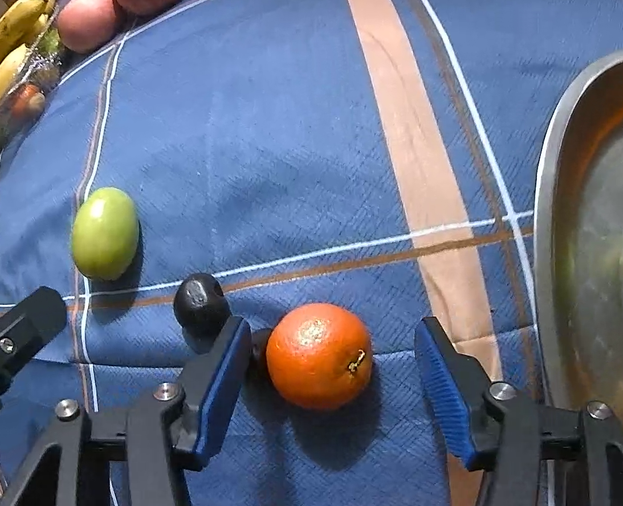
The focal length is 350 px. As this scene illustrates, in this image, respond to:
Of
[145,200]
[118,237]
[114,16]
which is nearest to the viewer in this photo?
[118,237]

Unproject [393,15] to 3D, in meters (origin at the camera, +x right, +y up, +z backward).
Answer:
(0.046, 0.138, -0.166)

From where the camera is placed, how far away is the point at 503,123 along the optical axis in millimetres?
139

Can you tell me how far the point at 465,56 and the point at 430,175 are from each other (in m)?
0.07

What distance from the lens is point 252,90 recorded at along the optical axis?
0.18 m

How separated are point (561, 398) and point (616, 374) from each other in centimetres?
5.6

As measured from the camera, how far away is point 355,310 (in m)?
0.14

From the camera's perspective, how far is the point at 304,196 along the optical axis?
6.18 inches

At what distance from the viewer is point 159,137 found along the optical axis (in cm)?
19.3

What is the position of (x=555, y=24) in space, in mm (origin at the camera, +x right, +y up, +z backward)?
(148, 138, -140)

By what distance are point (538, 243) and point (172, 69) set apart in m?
0.24

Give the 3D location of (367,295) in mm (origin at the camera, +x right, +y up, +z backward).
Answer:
(23, -18, -142)

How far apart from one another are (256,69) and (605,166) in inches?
7.73

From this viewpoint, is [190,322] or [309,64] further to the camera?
[309,64]

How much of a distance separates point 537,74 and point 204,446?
20.9 centimetres

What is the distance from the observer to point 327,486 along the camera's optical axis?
129 millimetres

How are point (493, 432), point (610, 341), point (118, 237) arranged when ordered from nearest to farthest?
point (493, 432) < point (610, 341) < point (118, 237)

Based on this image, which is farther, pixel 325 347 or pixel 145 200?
pixel 145 200

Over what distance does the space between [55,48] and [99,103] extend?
13.3 centimetres

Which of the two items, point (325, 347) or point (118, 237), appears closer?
point (325, 347)

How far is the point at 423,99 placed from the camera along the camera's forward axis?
0.15m

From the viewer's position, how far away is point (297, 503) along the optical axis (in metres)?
0.13

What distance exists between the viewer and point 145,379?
162 millimetres
